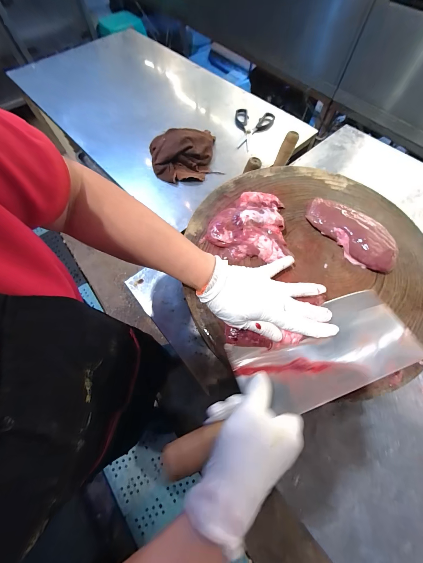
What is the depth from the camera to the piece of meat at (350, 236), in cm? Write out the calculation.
Edge pixels: (309, 205), (395, 263)
Actual size parallel to the image plane ~ 17.0 cm
Size in the image = sqrt((395 - 309)**2 + (263 - 205)**2) = 104 px
Focal length ~ 230 px
Depth = focal length * actual size / size in the image = 230 * 17.0 / 104 = 37.6 cm
